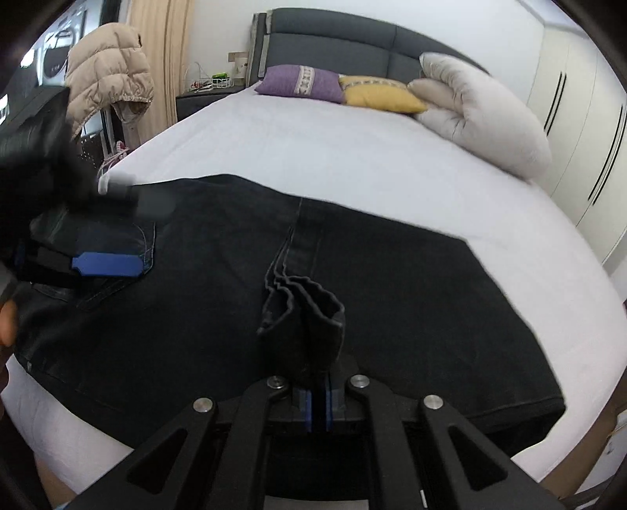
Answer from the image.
> Of the yellow pillow at (377, 94) and the spot at (140, 321), which sits deeper in the scene?
the yellow pillow at (377, 94)
> Between the yellow pillow at (377, 94) and the purple pillow at (302, 84), what's the distance?
14.9 inches
> Next: depth of the purple pillow at (302, 84) minus depth of the rolled beige duvet at (481, 114).
11.2 inches
> The spot at (165, 341) and the spot at (437, 132): which one is nearer to the camera?
the spot at (165, 341)
> Between the rolled beige duvet at (481, 114) and the spot at (177, 108), how far is it?
79.5 inches
> Find the depth of the spot at (358, 417).
2.8 inches
